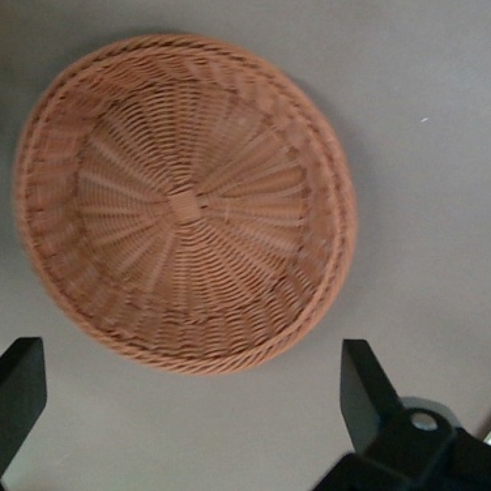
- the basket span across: 288mm
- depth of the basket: 448mm
